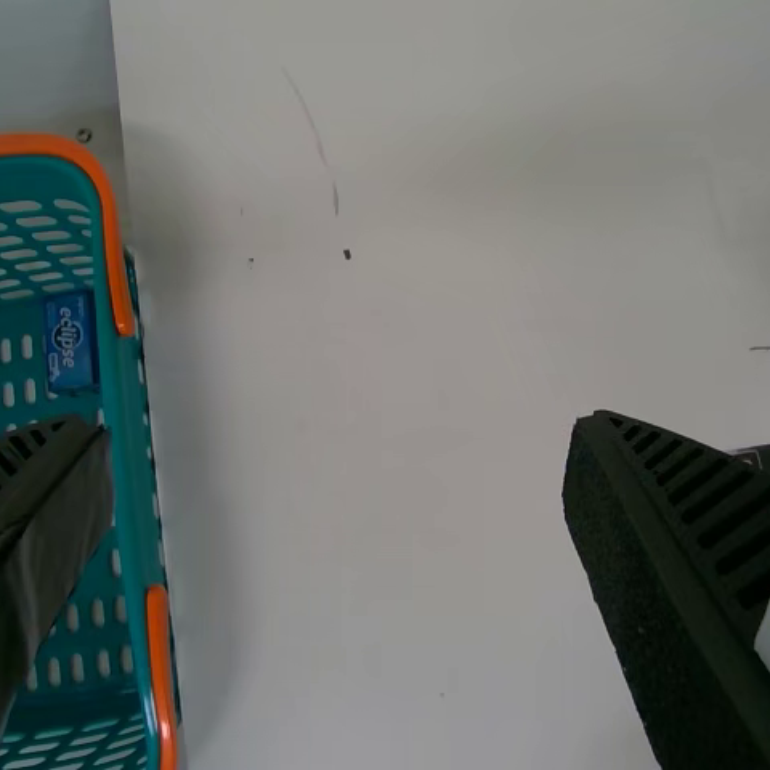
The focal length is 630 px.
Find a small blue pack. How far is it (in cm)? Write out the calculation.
Position in the image: (69, 340)
Edges: (66, 294), (73, 392)
Size in pixels = √((73 − 66)² + (392 − 294)²) = 98 px
Physical size ≈ 7.9 cm
Distance from the camera = focal length × physical size ÷ size in pixels = 630 × 7.9 ÷ 98 = 50.8 cm
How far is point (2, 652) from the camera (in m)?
0.078
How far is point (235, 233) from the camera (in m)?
0.381
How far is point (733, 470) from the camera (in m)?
0.090
